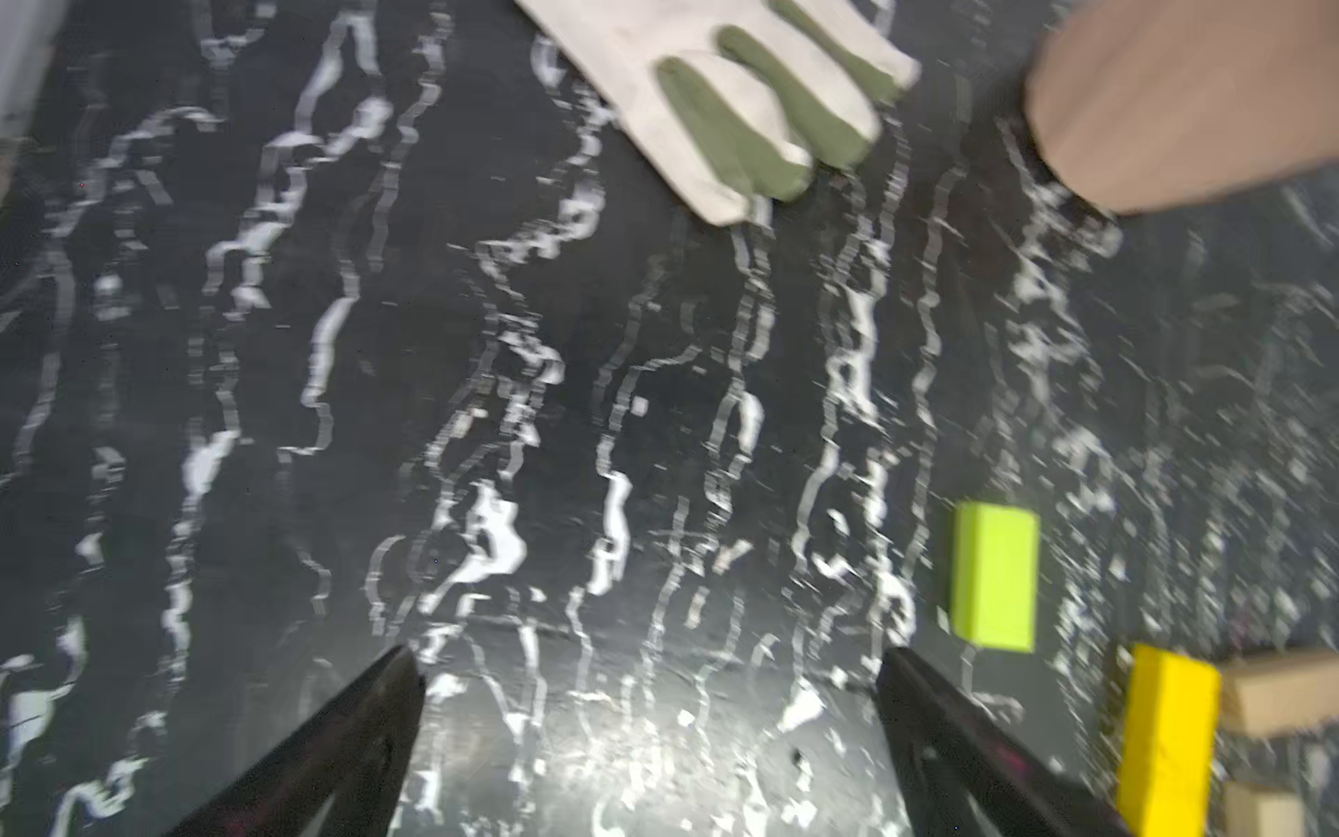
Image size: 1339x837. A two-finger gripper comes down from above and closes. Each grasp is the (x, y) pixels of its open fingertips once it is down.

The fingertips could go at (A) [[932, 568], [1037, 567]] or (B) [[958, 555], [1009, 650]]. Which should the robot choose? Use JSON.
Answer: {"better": "A", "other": "finger_hits_object"}

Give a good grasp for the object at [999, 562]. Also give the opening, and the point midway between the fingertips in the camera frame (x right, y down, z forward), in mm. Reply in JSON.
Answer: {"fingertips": [[911, 578], [1056, 568]], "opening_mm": 78, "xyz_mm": [163, 75, 231]}

